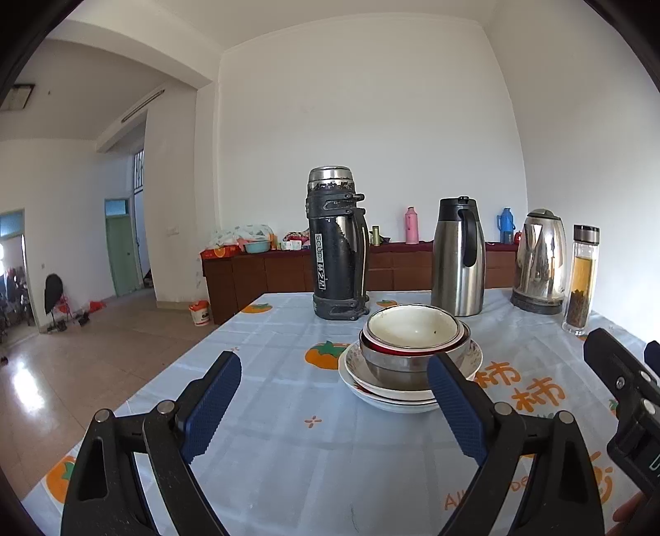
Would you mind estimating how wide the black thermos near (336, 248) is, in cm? Roughly 12.5 centimeters.
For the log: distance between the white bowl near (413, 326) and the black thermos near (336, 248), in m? Roughly 0.263 meters.
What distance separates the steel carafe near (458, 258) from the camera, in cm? Roughly 49.0 centimeters.
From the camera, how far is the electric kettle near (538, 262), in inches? Roughly 18.1 inches.
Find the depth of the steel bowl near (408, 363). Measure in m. Roughly 0.225 meters.
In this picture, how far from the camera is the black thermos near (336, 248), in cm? Roughly 51.9 centimeters.
